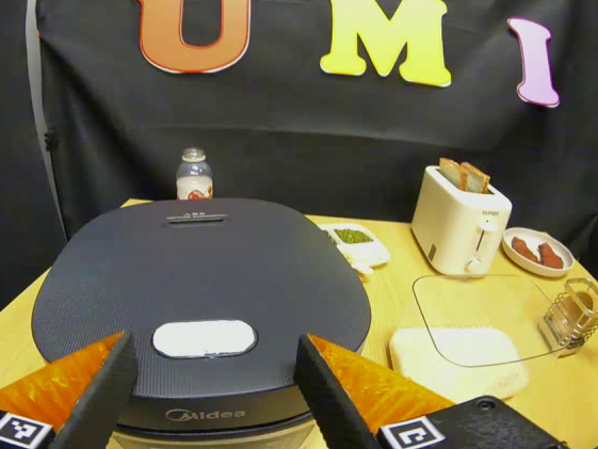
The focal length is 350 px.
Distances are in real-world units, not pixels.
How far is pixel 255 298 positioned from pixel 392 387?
10.8cm

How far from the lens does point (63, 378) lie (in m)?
0.090

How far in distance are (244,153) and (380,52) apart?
0.427m

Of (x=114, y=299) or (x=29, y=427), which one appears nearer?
(x=29, y=427)

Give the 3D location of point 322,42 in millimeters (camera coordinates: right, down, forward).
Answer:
(73, -462, 670)

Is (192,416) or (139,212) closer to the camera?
(192,416)

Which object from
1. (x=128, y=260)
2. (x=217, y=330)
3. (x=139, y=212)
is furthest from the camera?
(x=139, y=212)

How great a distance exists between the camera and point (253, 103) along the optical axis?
72.6 cm

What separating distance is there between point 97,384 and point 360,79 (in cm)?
79.1

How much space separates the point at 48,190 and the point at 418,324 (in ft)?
3.009

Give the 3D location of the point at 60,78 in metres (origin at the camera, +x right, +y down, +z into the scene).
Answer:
(-0.583, -0.423, 0.626)

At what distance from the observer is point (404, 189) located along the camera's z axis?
83.7 centimetres

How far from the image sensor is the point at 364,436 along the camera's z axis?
0.255 ft

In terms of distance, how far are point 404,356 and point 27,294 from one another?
52.5 centimetres

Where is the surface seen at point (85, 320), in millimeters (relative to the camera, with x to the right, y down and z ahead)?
(-117, 64, 158)

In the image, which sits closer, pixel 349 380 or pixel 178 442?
pixel 349 380

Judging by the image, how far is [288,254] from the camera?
24.1cm

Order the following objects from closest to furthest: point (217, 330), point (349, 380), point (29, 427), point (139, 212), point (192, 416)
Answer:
1. point (29, 427)
2. point (349, 380)
3. point (192, 416)
4. point (217, 330)
5. point (139, 212)

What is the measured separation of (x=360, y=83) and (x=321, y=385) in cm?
75.4

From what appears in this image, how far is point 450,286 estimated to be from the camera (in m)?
0.535

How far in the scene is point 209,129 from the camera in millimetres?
742

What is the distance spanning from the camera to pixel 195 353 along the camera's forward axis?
0.151 meters

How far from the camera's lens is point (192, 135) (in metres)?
0.745
